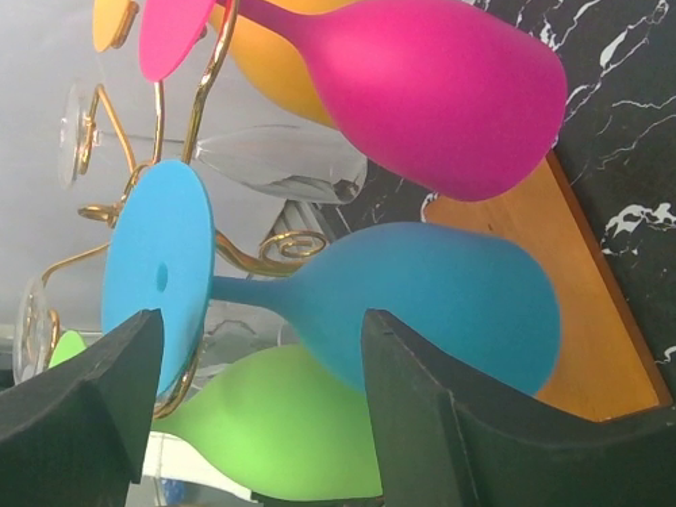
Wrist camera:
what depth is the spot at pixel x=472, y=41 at Close to 237 mm.
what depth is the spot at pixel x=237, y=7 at Close to 180 mm.
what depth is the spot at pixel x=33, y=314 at Close to 321 mm.
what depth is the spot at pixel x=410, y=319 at Close to 215 mm.
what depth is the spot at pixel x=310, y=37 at Close to 228 mm.
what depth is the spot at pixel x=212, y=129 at Close to 615 mm.
